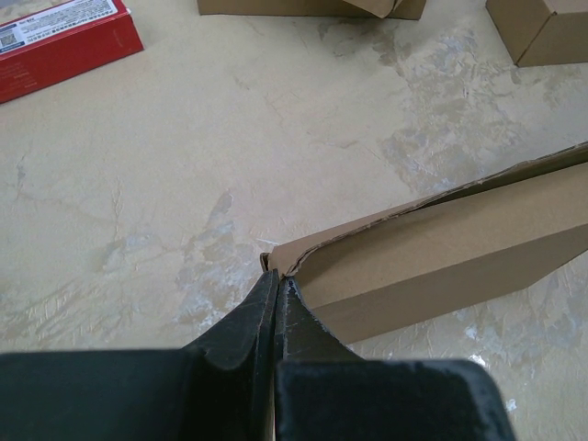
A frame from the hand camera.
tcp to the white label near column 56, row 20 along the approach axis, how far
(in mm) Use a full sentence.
The fingertips would come level with the white label near column 56, row 20 after a forward move of 295 millimeters.

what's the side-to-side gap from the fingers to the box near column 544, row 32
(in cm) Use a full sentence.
I need to move sideways to line up with the box near column 544, row 32, and the move is 25.1 centimeters right.

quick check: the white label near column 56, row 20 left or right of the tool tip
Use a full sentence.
The white label near column 56, row 20 is positioned to the gripper's left.

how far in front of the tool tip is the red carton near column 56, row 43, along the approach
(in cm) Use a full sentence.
The red carton near column 56, row 43 lies ahead of the gripper tips, along the gripper axis, by 27.3 centimeters.

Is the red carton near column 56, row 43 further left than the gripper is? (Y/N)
Y

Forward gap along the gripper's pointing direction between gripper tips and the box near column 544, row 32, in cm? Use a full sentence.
Projected onto the approach axis, the distance from the fingertips to the box near column 544, row 32 comes to 29.0 centimeters.

